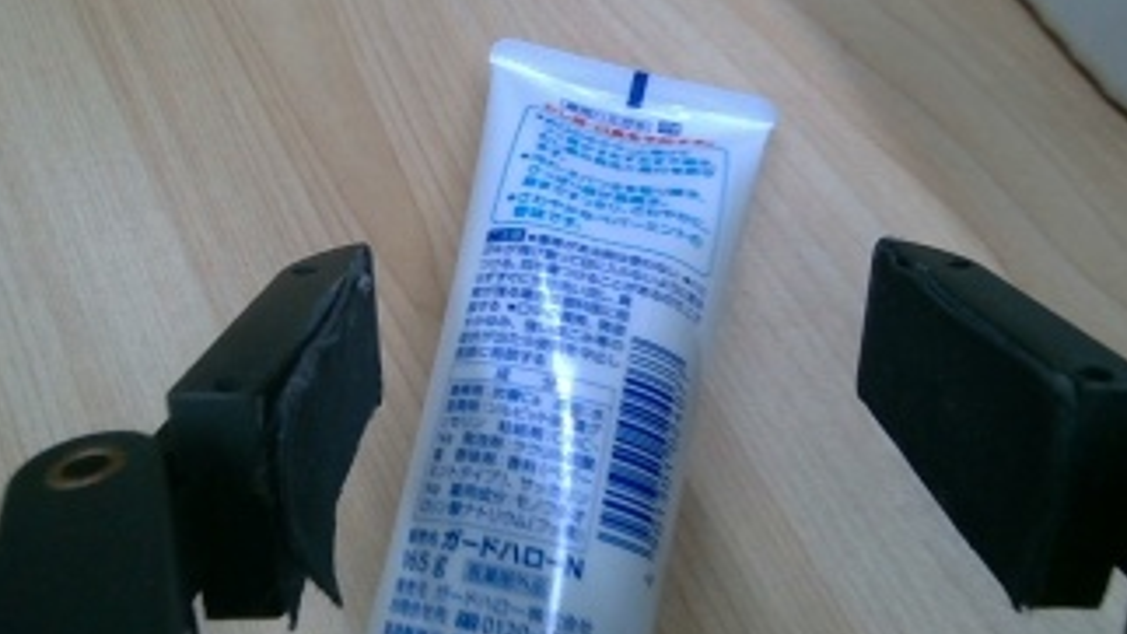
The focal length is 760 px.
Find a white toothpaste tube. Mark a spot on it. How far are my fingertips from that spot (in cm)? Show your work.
Where the fingertips would meet: pixel (618, 278), depth ≈ 11.2 cm
White toothpaste tube: pixel (617, 159), depth ≈ 14.6 cm
Forward = object depth - fingertip depth = 14.6 - 11.2 = 3.4 cm
Right of the fingertips ≈ 0.2 cm
Down from the fingertips ≈ -2.1 cm
Straight-line distance = sqrt(forward^2 + right^2 + down^2) = sqrt(3.4^2 + 0.2^2 + (-2.1)^2) = 4.0 cm
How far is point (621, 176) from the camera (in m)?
0.143
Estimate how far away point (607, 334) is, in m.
0.123
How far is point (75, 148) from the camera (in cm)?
16.1
